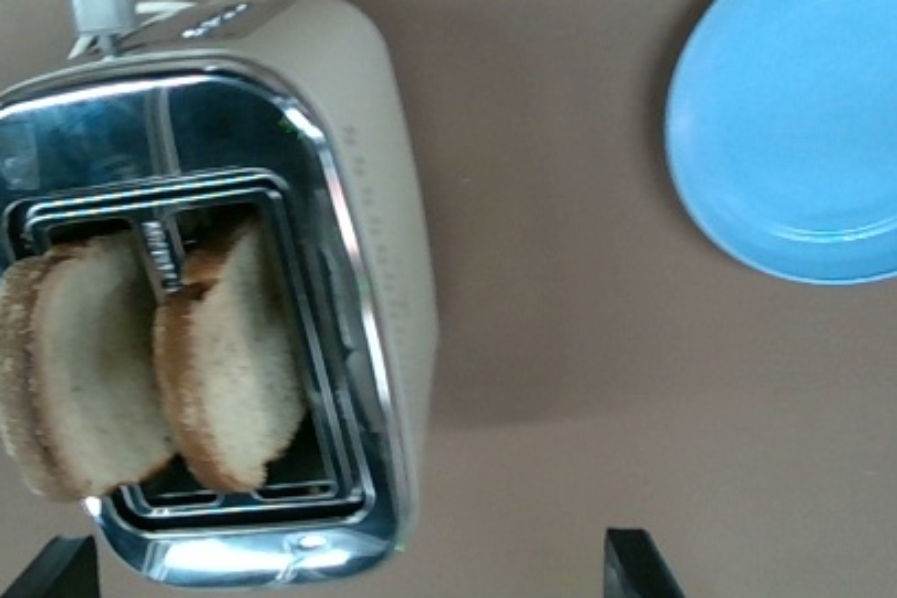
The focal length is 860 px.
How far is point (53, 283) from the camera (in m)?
0.309
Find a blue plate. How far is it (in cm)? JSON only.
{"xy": [871, 93], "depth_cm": 45.2}
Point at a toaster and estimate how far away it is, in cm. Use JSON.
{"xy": [190, 115], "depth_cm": 30.6}
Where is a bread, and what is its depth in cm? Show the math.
Location: (78, 404)
Endpoints: (59, 245), (92, 495)
Apparent size = sqrt((92 - 59)^2 + (495 - 245)^2) = 252 px
Real size: about 9.6 cm
Depth = focal length * real size / apparent size = 860 * 9.6 / 252 = 32.8 cm
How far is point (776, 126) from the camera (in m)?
0.463
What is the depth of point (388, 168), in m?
0.401
